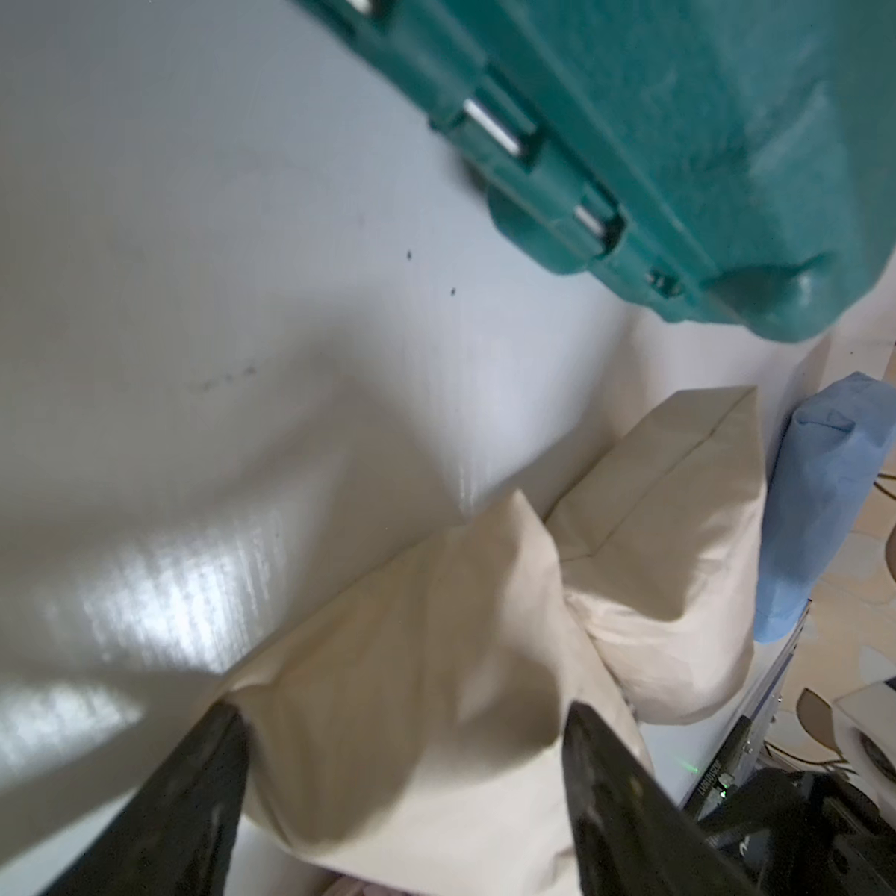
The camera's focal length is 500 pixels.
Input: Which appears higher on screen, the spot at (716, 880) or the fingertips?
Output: the fingertips
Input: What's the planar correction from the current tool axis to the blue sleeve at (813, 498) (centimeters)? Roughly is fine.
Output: right by 24 cm, down by 7 cm
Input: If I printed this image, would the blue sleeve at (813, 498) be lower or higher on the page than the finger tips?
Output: higher
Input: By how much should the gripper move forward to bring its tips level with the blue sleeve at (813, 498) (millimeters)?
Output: approximately 185 mm
